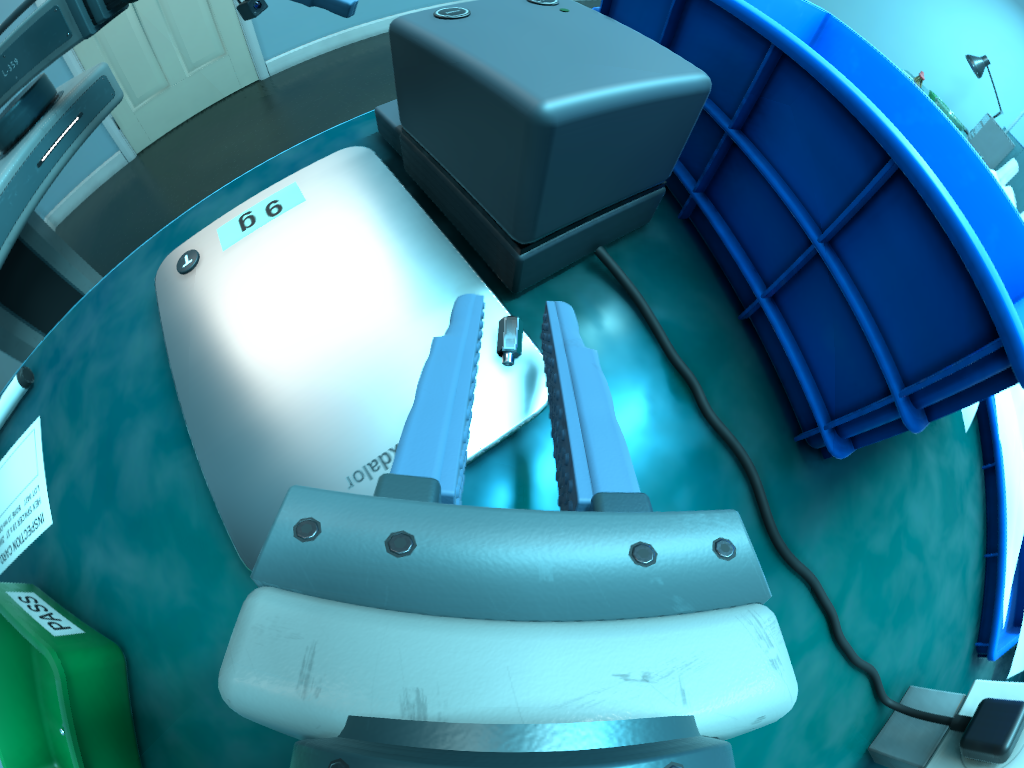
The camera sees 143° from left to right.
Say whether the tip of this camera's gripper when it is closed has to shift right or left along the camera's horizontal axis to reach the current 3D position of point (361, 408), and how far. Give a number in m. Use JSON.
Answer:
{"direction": "left", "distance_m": 0.066}

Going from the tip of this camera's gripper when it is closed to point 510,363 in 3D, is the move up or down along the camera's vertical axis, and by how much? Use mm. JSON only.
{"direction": "down", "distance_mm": 19}

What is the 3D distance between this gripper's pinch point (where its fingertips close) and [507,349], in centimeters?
1.6

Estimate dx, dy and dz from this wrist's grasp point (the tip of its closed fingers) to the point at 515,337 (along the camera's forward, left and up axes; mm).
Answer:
(12, -1, -7)

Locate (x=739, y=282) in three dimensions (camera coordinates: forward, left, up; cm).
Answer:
(22.3, -14.1, 6.3)

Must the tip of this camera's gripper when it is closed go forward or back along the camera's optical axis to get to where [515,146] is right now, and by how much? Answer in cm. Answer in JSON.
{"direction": "back", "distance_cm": 3.5}

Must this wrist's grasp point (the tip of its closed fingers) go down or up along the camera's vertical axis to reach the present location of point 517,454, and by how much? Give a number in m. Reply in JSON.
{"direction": "down", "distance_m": 0.060}

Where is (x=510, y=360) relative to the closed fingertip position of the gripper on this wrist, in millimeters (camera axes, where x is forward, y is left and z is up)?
(10, 1, -18)

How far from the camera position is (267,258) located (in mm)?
195

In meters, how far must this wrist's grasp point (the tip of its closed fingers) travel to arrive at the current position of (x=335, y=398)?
0.086

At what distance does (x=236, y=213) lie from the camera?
0.206 metres

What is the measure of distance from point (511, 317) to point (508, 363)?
2.1 centimetres

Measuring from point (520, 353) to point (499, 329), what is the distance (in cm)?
1.5

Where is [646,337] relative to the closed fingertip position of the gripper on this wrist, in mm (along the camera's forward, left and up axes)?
(49, -73, -2)

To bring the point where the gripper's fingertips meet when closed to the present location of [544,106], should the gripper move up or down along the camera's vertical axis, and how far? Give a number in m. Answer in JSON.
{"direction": "up", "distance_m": 0.062}

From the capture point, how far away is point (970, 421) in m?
0.215

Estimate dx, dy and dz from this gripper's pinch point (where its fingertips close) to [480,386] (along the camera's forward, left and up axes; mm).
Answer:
(13, 14, -29)

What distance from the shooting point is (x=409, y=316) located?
0.618ft

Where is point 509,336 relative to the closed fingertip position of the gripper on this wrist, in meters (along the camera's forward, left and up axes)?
(0.011, 0.002, -0.007)
